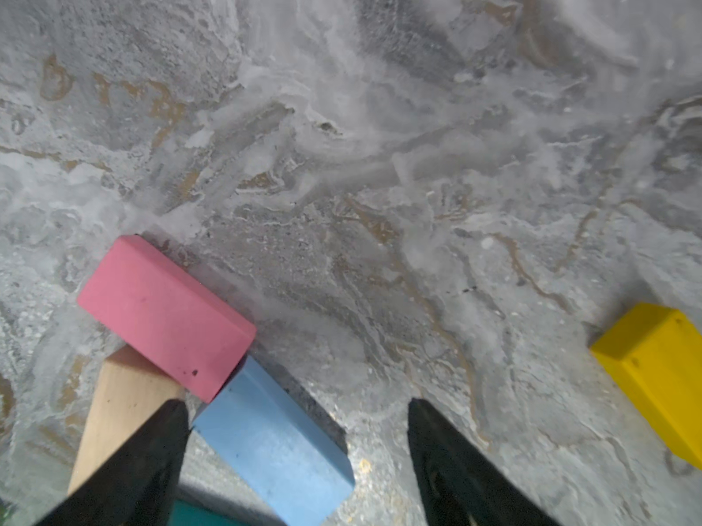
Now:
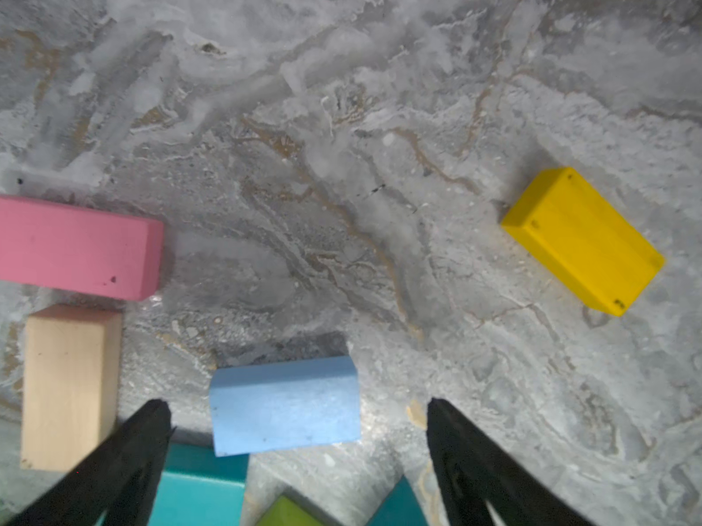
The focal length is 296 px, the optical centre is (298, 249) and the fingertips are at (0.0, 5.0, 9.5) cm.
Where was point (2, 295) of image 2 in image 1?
[76, 326]
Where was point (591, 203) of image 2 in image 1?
[699, 353]
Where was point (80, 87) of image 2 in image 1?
[196, 141]
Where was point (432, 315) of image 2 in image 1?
[505, 429]
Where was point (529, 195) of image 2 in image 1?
[629, 329]
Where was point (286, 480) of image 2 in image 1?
out of view
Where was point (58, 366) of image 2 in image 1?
[123, 417]
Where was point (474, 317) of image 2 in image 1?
[548, 440]
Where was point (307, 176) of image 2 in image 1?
[400, 264]
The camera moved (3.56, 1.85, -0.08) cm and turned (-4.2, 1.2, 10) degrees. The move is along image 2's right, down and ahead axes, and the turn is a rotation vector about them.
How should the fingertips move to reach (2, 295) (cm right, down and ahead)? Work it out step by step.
In image 1: (76, 326)
Lens distortion: small
Without the rotation = (76, 326) rotated by (4.2, -1.2, -10) degrees = (86, 342)
Parallax in x = 86 - 2 = 84 px
Pixels from centre = 86 - 298 = -212 px
Depth = (focal length × move right - pixels from centre × move ahead) / parallax = (296 × 3.56 - (-212) × (-0.08)) / 84 = (1053.76 - 16.96) / 84 = 1036.8 / 84 = 12.3 cm
Right of the camera = (x - centre x) × depth / focal length = (2 - 298) × 12.3 / 296 = -12.3 cm
Down from the camera = (y - centre y) × depth / focal length = (295 - 249) × 12.3 / 296 = 1.9 cm
From the fingertips = (right, down, depth) - fingertips = (-12.3, 1.9, 12.3) - (0.0, 5.0, 9.5) = (-12.3, -3.1, 2.8) cm
Between the fingers? no
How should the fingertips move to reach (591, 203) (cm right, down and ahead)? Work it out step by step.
In image 1: (699, 353)
Lens distortion: small
Without the rotation = (699, 353) rotated by (4.2, -1.2, -10) degrees = (686, 260)
Parallax in x = 686 - 591 = 95 px
Pixels from centre = 686 - 298 = 388 px
Depth = (focal length × move right - pixels from centre × move ahead) / parallax = (296 × 3.56 - 388 × (-0.08)) / 95 = (1053.76 - (-31.04)) / 95 = 1084.8 / 95 = 11.4 cm
Right of the camera = (x - centre x) × depth / focal length = (591 - 298) × 11.4 / 296 = 11.3 cm
Down from the camera = (y - centre y) × depth / focal length = (203 - 249) × 11.4 / 296 = -1.8 cm
From the fingertips = (right, down, depth) - fingertips = (11.3, -1.8, 11.4) - (0.0, 5.0, 9.5) = (11.3, -6.8, 1.9) cm
Between the fingers? no
